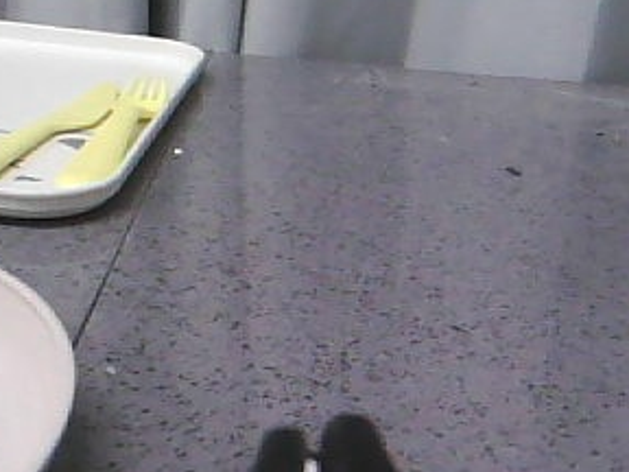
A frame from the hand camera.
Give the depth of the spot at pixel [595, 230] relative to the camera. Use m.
0.47 metres.
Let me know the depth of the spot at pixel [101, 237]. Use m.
0.41 metres.
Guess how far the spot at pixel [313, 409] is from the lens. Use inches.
12 inches.
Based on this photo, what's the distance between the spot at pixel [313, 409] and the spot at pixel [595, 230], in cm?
20 centimetres.
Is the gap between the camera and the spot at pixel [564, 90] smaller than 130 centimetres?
Yes.
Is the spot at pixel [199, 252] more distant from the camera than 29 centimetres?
Yes.
